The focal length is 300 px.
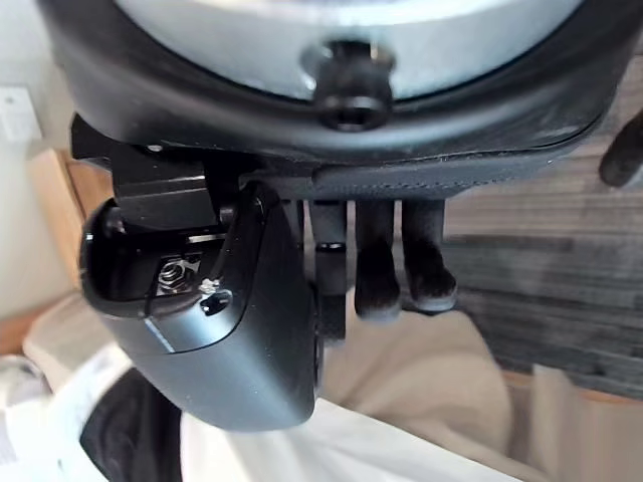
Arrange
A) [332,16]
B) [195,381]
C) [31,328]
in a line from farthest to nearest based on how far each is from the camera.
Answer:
[31,328], [195,381], [332,16]

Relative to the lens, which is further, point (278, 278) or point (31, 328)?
point (31, 328)

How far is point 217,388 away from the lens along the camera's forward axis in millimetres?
67

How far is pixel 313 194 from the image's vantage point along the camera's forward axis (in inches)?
3.14

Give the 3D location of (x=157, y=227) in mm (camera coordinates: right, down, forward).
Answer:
(-34, -4, 62)

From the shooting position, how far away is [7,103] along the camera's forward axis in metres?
0.925

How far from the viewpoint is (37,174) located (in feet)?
3.027

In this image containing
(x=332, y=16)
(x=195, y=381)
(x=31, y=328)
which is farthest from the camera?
(x=31, y=328)

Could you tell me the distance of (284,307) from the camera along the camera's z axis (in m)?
0.072

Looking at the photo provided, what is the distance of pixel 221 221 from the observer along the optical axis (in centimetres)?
6.1

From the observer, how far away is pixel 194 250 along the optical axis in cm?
6.1

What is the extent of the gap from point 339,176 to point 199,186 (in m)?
0.030

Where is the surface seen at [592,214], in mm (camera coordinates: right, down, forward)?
(466, -54, 531)

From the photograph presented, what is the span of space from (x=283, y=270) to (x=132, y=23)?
51 mm

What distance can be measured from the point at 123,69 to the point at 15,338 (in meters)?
1.175

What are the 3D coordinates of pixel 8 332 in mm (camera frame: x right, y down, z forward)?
(-874, 241, 813)

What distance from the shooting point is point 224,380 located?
65 millimetres

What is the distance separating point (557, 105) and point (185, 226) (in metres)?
0.069

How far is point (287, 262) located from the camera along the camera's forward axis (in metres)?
0.075

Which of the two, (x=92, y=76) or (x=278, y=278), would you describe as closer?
(x=92, y=76)

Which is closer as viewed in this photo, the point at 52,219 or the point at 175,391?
the point at 175,391
